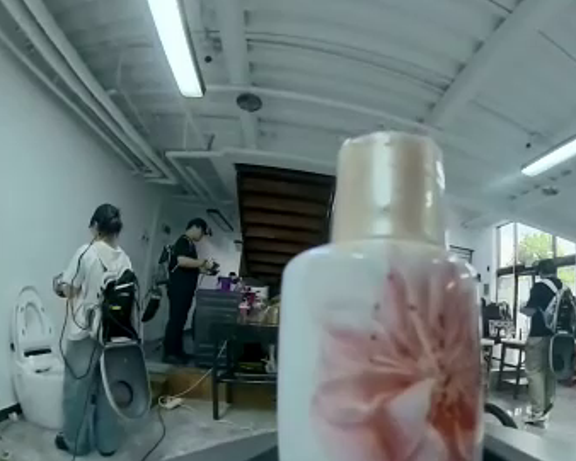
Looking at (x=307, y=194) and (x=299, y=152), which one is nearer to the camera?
(x=299, y=152)

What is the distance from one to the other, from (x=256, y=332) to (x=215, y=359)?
17.26 inches

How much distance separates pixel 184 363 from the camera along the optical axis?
2.67m

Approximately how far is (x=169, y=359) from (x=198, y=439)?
1.31 metres

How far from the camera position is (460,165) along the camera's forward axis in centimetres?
273.9

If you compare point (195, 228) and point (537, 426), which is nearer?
point (537, 426)

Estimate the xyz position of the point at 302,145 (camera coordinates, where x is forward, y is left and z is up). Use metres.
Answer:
(3.124, -0.135, 0.983)

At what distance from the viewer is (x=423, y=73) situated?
183.1cm

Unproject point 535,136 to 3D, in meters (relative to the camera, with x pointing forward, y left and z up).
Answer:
(1.822, -2.266, 1.155)

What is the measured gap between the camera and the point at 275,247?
440.7cm

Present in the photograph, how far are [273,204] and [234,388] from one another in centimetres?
245.7

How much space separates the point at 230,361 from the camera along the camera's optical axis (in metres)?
2.48

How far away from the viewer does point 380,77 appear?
6.619 ft

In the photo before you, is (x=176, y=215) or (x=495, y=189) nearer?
(x=495, y=189)

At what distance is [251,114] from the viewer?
106.95 inches

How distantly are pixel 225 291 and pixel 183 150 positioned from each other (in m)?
1.69

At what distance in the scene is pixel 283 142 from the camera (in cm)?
316.8

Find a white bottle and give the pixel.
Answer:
(387, 387)
